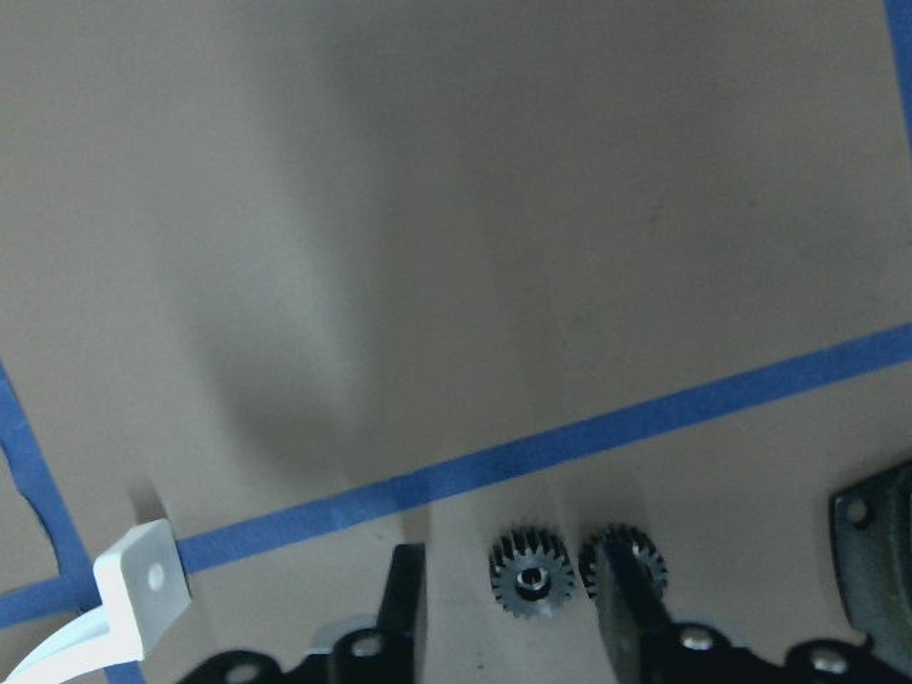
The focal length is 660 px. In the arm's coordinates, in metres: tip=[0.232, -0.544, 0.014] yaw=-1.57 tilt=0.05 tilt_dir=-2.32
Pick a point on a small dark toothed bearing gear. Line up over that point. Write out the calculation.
Small dark toothed bearing gear: at (533, 583)
Spot straight below the gripper: (505, 552)
Offset right in the image ≈ 0.007 m
Offset up in the image ≈ -0.010 m
Image right, in the arm's axes = (cos(yaw), sin(yaw)) = (cos(-1.57), sin(-1.57)) = (0.001, -1.000)
Image up, in the arm's axes = (-sin(yaw), cos(yaw)) = (1.000, 0.001)
Move = offset right × image right + offset up × image up = 0.007 × (0.001, -1.000) + (-0.010) × (1.000, 0.001) = (-0.010, -0.007) m
New position = tip + move = (0.232, -0.544) + (-0.010, -0.007) = (0.222, -0.551) m
Length of the move = √((-0.010)² + (-0.007)²) = 0.012 m
Lined up before the move (within 0.02 m)? 0.012 < 0.02, so yes
